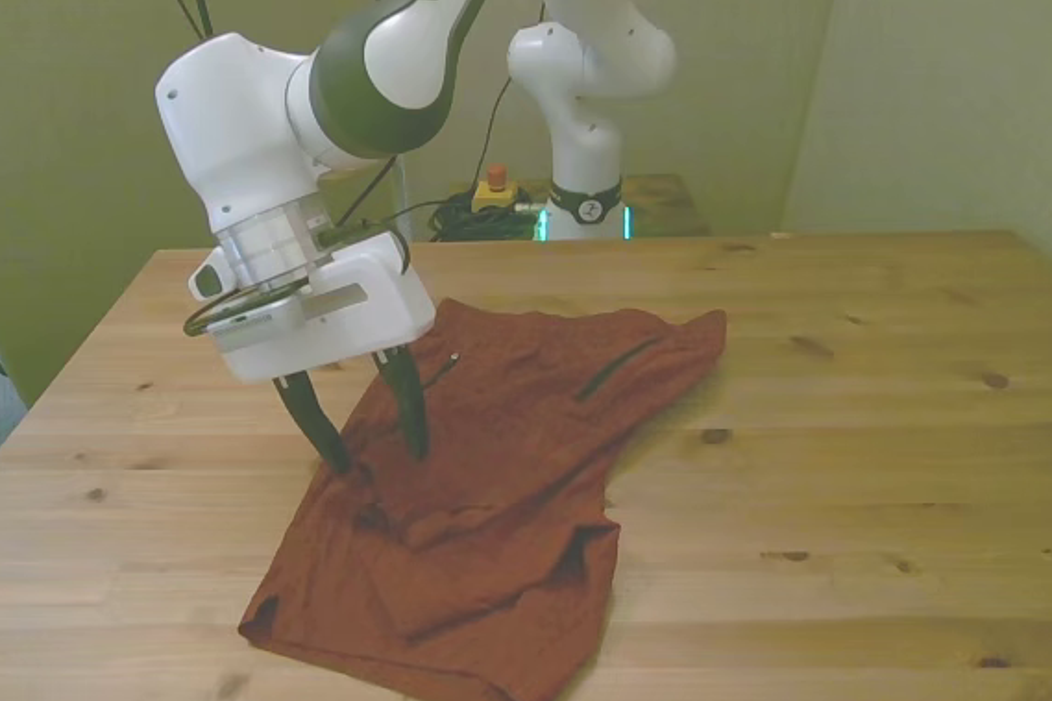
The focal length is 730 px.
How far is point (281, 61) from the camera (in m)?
0.563
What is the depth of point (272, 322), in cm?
58.2
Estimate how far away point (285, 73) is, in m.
0.565
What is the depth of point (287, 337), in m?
0.579
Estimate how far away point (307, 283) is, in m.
0.550
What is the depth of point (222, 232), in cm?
53.4
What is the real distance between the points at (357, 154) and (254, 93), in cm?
8.5
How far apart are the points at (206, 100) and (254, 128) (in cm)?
3.6
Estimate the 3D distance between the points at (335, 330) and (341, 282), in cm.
4.0
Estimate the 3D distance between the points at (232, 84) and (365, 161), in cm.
10.7
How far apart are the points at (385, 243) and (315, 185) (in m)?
0.086
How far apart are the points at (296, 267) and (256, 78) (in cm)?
14.0
